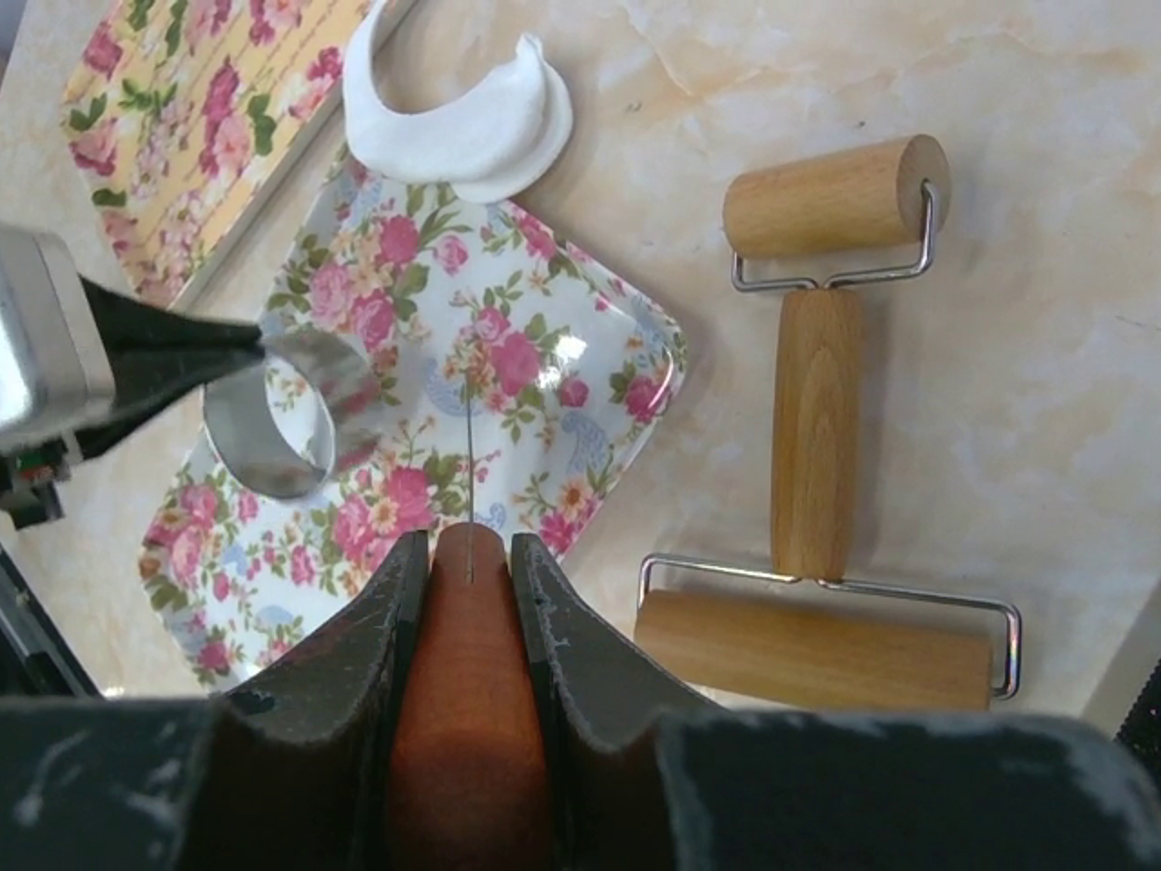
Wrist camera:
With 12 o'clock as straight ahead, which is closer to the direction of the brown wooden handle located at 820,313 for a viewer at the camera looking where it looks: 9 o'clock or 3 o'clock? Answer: 3 o'clock
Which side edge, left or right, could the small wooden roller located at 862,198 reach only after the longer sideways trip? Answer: left
